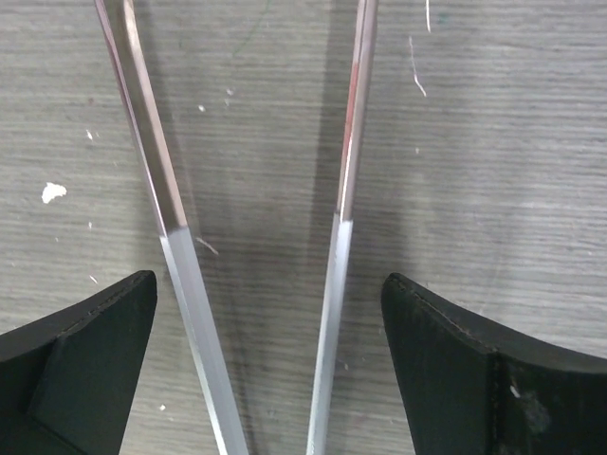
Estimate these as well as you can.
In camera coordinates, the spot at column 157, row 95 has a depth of 14.8 centimeters.
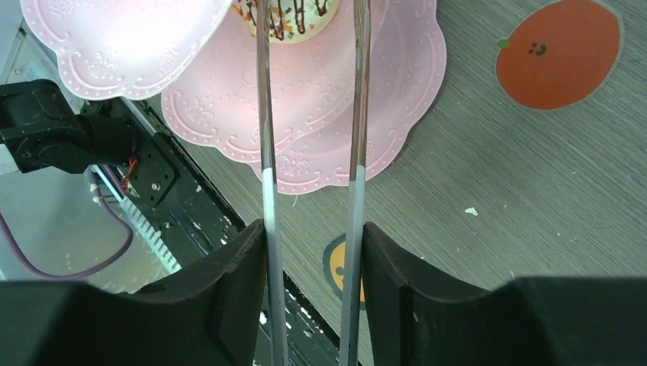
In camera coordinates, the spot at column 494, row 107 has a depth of 28.2 centimeters.
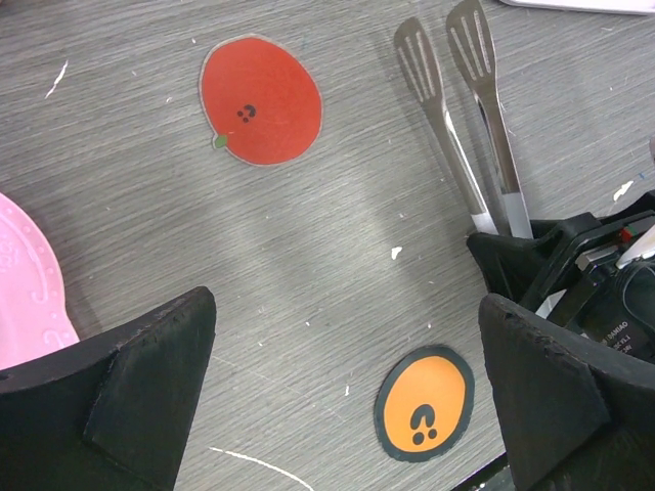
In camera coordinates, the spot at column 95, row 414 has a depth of 8.2 centimeters.
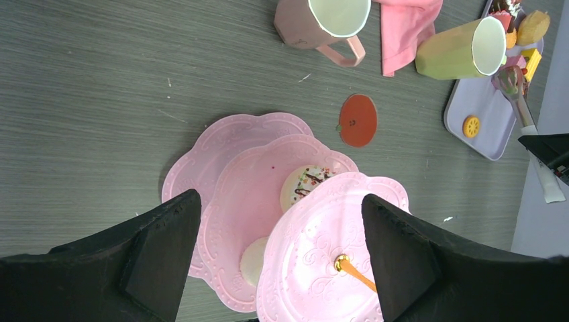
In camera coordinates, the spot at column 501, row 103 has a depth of 63.5 centimeters.
